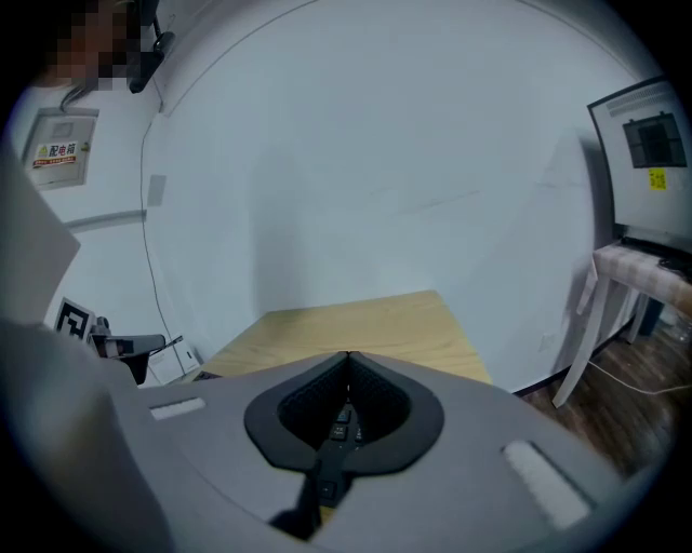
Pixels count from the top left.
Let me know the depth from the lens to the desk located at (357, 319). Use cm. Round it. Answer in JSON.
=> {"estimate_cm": 40}
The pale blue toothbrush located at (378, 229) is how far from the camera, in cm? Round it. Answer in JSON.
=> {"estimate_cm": null}
